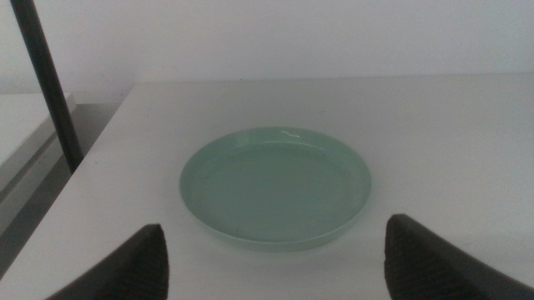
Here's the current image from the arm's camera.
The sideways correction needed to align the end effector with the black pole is 230 mm to the left.
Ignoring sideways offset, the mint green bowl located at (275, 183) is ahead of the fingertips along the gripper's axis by 250 mm.
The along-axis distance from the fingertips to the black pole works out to 289 mm.
